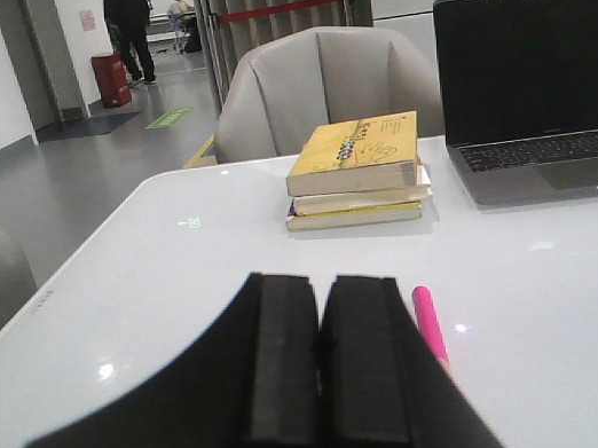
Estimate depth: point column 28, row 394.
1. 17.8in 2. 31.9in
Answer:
1.
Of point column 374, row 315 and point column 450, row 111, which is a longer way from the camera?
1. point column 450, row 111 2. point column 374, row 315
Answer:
1.
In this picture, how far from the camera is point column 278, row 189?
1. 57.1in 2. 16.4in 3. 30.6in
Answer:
3.
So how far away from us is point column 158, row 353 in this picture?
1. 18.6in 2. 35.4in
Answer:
1.
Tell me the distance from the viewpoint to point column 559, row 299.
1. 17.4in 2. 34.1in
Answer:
1.
